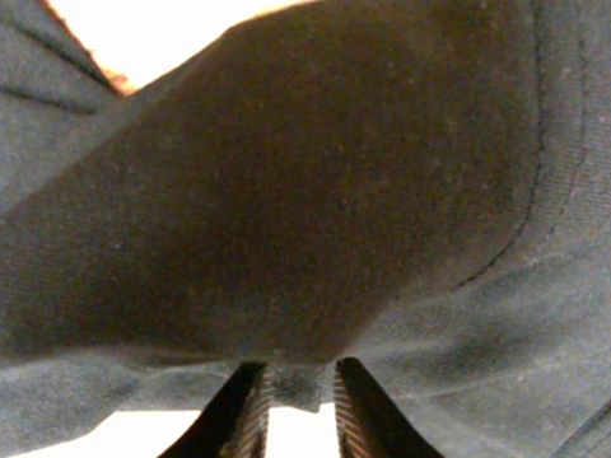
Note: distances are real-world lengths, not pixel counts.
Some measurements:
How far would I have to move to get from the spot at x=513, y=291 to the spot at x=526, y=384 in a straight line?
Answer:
4.5 centimeters
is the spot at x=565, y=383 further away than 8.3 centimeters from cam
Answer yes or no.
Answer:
yes
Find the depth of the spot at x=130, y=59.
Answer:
9.7 centimeters
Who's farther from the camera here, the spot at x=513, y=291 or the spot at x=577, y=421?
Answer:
the spot at x=577, y=421
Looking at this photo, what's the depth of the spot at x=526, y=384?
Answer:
14.8 centimeters
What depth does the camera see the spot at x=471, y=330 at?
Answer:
13.3 centimeters
